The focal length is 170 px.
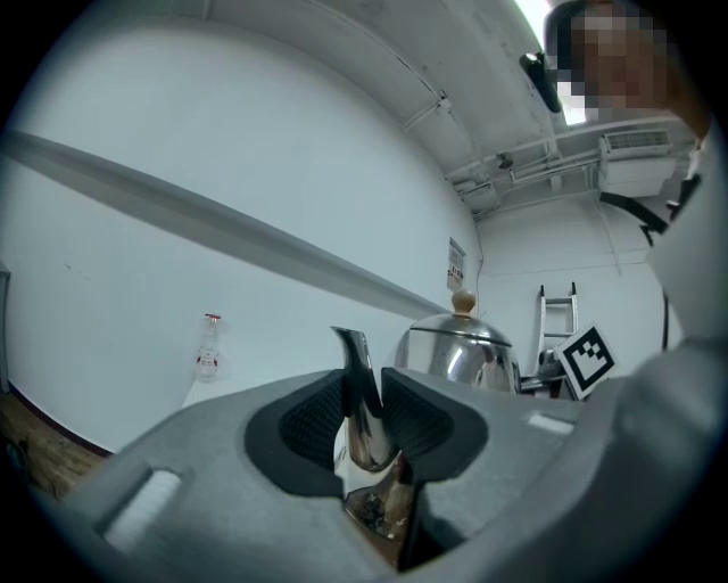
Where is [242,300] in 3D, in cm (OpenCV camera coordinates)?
(-57.1, 5.0, 70.6)

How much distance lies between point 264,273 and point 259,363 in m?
0.448

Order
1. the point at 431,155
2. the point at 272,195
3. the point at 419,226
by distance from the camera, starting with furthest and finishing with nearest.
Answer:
the point at 431,155, the point at 419,226, the point at 272,195

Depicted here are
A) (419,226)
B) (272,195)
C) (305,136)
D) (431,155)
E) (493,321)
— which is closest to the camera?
(272,195)

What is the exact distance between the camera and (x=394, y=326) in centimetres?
130.7

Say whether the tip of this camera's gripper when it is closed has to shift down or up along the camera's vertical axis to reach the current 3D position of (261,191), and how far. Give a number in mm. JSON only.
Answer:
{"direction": "up", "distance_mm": 480}

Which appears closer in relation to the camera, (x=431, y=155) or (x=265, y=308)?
(x=265, y=308)

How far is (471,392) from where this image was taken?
0.072 metres

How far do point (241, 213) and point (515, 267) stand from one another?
9.015 ft

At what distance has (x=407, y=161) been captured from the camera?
1304mm

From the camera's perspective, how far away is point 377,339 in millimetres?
1194

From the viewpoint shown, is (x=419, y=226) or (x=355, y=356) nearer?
(x=355, y=356)

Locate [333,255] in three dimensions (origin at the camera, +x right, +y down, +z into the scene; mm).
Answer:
(-156, -172, 853)

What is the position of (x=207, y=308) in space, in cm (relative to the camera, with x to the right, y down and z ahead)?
(-70.0, 8.3, 60.5)

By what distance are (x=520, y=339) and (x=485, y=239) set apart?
149.8 centimetres

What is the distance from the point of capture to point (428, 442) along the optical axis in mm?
65

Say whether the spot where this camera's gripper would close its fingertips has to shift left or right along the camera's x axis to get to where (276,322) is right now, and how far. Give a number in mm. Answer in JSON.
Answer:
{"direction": "left", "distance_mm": 449}

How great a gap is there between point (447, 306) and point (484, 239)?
5.038 feet

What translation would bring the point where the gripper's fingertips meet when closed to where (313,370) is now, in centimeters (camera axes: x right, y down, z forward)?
(-29.9, 40.9, 79.0)

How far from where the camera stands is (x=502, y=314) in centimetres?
179.9

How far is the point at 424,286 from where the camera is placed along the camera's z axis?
51.56 inches

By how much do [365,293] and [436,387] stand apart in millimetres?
1071

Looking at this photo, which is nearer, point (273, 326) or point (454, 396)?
point (454, 396)

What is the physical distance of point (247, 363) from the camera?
0.695 meters

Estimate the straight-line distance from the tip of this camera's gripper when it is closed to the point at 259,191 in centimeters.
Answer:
84.0

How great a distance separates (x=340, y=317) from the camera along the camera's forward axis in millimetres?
1026

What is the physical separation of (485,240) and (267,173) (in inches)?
108.48
